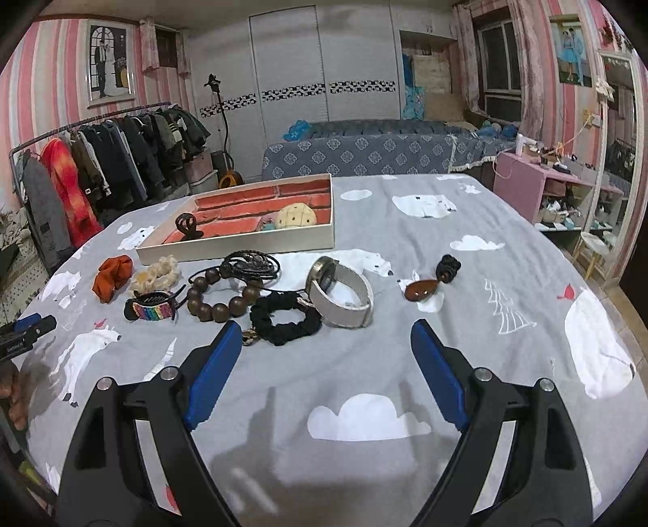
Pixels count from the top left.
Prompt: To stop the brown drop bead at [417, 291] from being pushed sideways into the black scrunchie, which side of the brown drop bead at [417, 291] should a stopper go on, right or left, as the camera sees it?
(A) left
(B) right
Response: (A) left

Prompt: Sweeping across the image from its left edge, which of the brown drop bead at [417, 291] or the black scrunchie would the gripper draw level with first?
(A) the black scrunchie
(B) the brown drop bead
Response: (A) the black scrunchie

